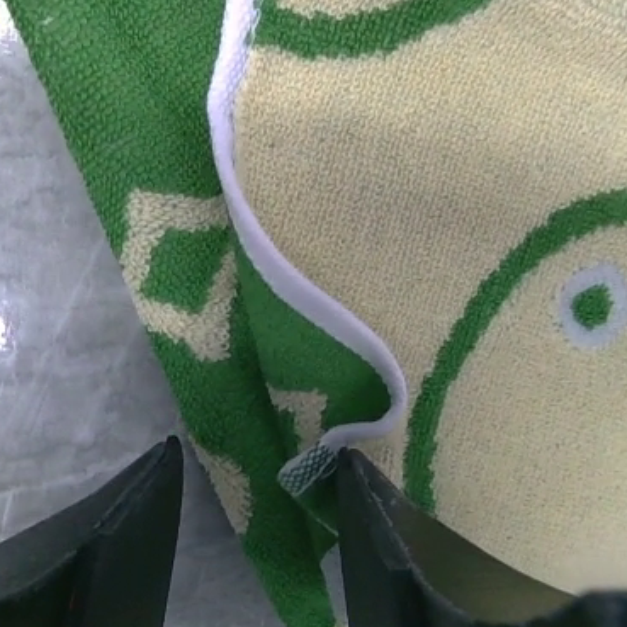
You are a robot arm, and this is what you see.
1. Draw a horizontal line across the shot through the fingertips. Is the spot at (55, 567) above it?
No.
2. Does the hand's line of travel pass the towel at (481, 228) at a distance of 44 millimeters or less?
No.
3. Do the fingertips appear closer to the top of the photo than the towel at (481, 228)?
No.
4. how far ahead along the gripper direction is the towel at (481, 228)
1.4 inches.
